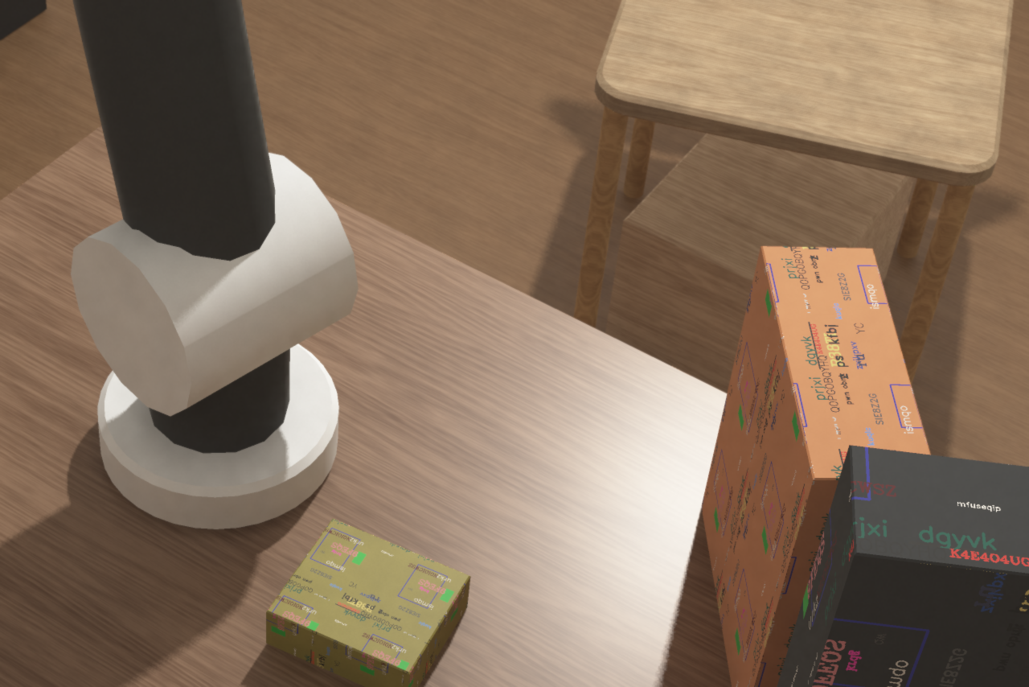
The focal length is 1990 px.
Q: What's the camera's distance to the box @ (797, 437)? (Unit: meters)
A: 0.929 meters
Q: Of the two, the point at (468, 149) and the point at (757, 322), which one is farther back?
A: The point at (468, 149)
Q: Tell which is farther away: the point at (724, 285) or the point at (321, 627).
A: The point at (724, 285)
Q: What's the distance to the point at (163, 294) from the camera position? (Unit: meters)
A: 0.994 meters
Q: Tell me how far into the scene the point at (886, 365) sits, measured from the camera. (Unit: meters)
A: 0.954 meters
Q: I'm wondering how far the point at (724, 285) is from the box @ (797, 437). (Unit: meters)
A: 1.444 meters
Q: I'm wondering how far the point at (163, 294) is from the point at (321, 627). (Unit: meters)
A: 0.191 meters
